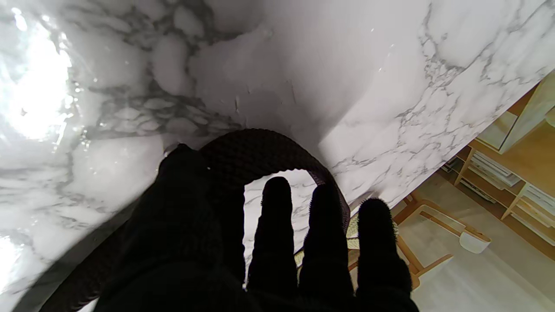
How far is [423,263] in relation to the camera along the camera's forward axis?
0.556 metres

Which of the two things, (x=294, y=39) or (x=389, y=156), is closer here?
(x=294, y=39)

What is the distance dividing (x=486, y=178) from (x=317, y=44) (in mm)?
671

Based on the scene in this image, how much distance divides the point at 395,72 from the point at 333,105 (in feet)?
0.167

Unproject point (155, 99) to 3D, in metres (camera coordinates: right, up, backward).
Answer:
(-0.047, 0.027, -0.095)

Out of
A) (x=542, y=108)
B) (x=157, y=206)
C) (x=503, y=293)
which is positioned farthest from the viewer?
(x=542, y=108)

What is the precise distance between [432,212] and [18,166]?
0.706m

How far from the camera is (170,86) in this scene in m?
0.094

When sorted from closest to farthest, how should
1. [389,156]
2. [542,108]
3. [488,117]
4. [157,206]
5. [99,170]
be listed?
[157,206] → [99,170] → [389,156] → [488,117] → [542,108]

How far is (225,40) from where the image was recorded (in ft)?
0.302

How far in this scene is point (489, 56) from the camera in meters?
0.212

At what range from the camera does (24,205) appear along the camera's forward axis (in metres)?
0.097

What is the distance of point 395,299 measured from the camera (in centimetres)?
9.0

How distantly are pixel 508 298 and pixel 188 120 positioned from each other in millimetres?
678

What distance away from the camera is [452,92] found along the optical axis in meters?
0.226

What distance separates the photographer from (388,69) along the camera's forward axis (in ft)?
0.505

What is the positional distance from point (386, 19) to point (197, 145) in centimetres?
11.8

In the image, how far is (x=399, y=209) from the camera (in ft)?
2.051

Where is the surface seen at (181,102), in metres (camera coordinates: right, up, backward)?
(-0.039, 0.027, -0.101)

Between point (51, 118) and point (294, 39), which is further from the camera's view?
point (294, 39)

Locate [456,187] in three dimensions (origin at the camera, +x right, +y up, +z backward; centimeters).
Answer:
(45.7, -5.4, -58.3)

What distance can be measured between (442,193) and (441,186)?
0.065ft

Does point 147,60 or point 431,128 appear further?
point 431,128
